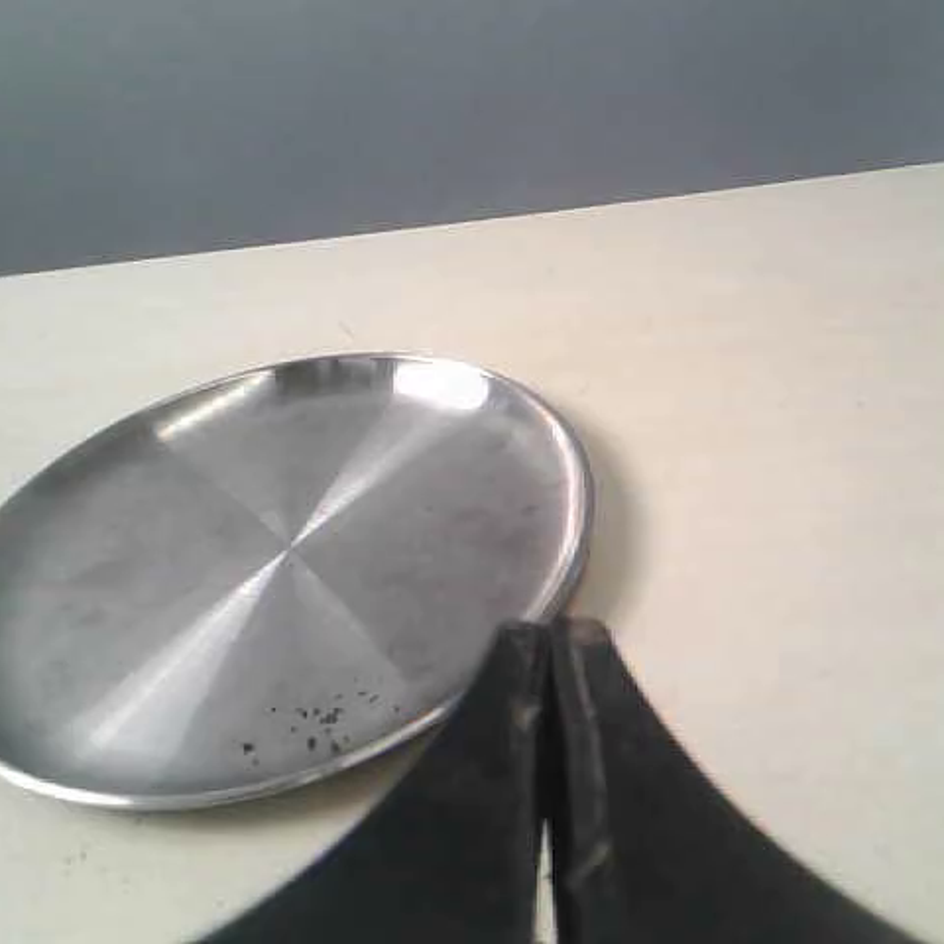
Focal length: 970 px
[INFO] the steel plate at pixel (264,571) ahead of fingertips along the tool axis: 253 mm
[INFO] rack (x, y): not found
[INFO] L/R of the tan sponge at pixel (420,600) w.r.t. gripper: tan sponge not visible
